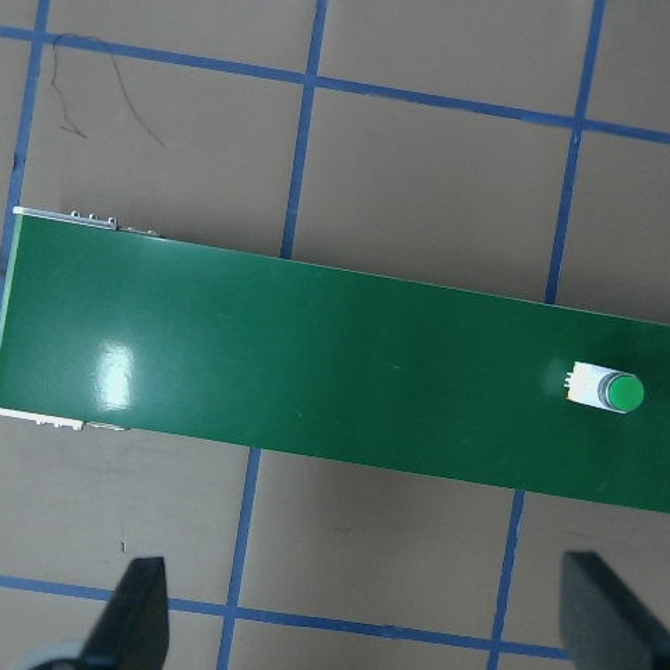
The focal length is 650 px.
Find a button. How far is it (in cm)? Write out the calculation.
Pixel: (605, 390)
Opposite edges: (566, 379), (642, 398)
Span in the image = sqrt((642 - 566)**2 + (398 - 379)**2) = 78 px
Physical span ~ 6.1 cm
Depth = focal length * physical span / span in the image = 650 * 6.1 / 78 = 50.8 cm
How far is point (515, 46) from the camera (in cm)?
58.5
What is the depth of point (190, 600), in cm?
57.8
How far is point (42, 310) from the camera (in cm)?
50.3
